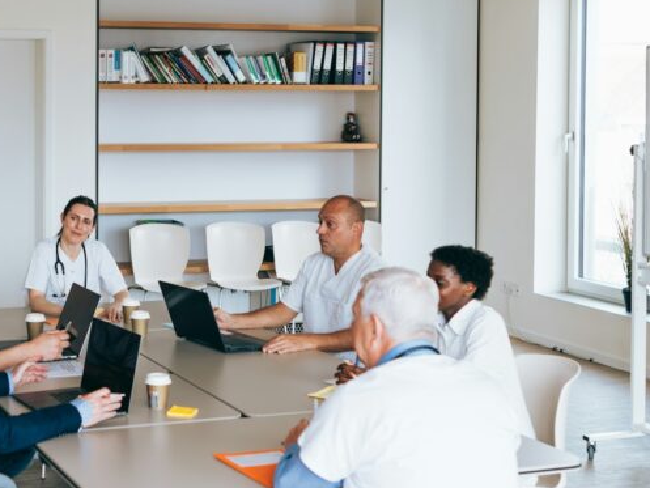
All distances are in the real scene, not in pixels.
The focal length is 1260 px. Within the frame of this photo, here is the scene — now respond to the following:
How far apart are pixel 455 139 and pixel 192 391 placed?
576 cm

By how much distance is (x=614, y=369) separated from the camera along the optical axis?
330 inches

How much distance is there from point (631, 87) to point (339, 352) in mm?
4439

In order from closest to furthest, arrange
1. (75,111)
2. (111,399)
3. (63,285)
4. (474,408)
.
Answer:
(474,408) → (111,399) → (63,285) → (75,111)

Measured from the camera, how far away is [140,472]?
10.7 ft

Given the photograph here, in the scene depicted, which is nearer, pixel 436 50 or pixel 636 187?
pixel 636 187

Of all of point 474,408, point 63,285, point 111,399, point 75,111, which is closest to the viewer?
point 474,408

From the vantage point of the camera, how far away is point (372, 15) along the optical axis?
30.9 ft

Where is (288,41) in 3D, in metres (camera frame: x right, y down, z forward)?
(-0.27, -1.51, 9.41)

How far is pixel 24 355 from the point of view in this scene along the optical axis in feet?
13.5

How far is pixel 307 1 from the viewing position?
31.2 ft

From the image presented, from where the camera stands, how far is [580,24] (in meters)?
9.01

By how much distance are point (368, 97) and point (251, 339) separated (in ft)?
15.5

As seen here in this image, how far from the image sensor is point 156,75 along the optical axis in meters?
8.76

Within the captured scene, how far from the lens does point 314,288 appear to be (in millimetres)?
5290

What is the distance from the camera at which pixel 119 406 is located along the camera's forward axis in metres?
3.73

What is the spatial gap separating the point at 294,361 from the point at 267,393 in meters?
0.52

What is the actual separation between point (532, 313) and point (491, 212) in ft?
2.88

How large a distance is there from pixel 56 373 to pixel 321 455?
183cm

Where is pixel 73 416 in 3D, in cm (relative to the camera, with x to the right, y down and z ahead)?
(-71, 49, 355)

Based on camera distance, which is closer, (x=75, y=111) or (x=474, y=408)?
(x=474, y=408)

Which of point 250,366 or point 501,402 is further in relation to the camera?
point 250,366

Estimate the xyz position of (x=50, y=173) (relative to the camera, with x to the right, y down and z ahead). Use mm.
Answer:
(-1849, -477, 8393)
